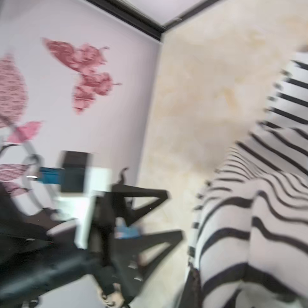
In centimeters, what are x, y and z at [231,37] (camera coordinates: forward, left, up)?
(38.5, -14.6, 20.6)

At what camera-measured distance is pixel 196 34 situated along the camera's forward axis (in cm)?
48.6

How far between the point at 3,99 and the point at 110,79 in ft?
0.782

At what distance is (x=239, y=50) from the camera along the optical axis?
0.361 meters

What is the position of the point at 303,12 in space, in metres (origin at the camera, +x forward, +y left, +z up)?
(0.260, -0.206, 0.186)

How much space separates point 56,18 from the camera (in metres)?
0.588

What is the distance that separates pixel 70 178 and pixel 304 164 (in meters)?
0.239

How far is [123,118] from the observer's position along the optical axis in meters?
0.684

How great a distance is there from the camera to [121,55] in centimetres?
66.0

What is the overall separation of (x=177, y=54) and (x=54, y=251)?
0.469 metres

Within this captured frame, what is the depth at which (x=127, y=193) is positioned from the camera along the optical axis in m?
0.316

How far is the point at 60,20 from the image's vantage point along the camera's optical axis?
592 millimetres

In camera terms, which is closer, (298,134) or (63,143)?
(298,134)

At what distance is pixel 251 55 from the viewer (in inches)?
13.17

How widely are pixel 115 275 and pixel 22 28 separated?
0.553 meters

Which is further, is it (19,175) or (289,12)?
(19,175)

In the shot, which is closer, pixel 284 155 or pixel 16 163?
pixel 284 155

